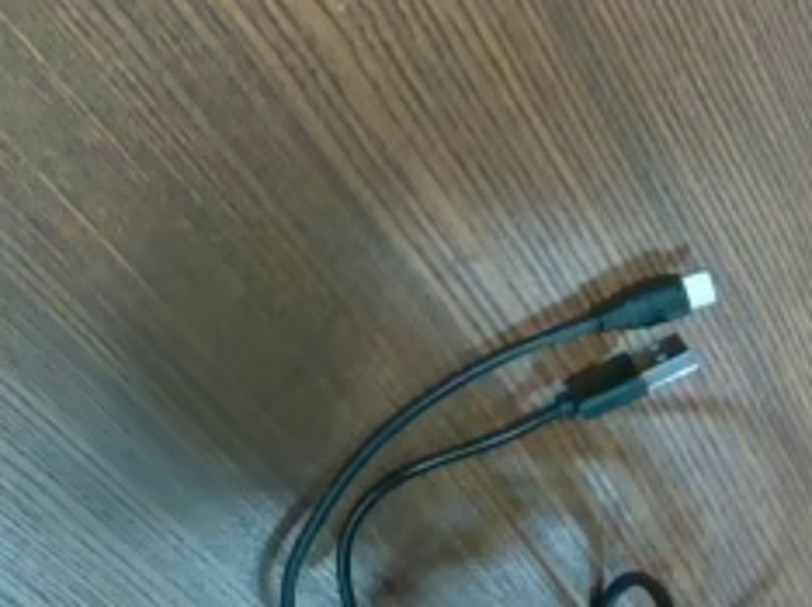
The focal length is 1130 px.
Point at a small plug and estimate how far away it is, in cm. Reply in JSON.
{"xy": [605, 386], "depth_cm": 27.6}
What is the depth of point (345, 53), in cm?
22.0
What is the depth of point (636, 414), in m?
0.284
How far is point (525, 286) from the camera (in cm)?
25.7
